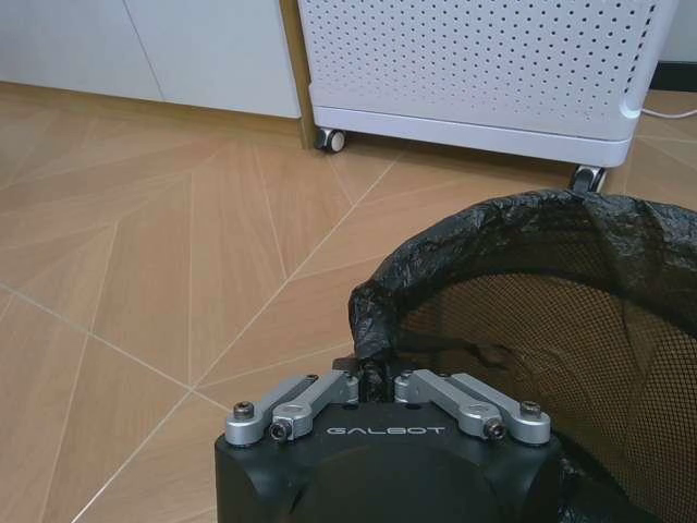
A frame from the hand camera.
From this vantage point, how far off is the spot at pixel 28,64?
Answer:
120.0 centimeters
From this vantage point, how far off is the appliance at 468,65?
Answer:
63.8 centimeters
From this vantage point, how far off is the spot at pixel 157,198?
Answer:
85.1 centimeters
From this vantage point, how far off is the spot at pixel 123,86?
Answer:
105.7 centimeters
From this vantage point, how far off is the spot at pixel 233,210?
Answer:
78.3 centimeters
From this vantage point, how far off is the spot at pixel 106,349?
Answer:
57.6 centimeters
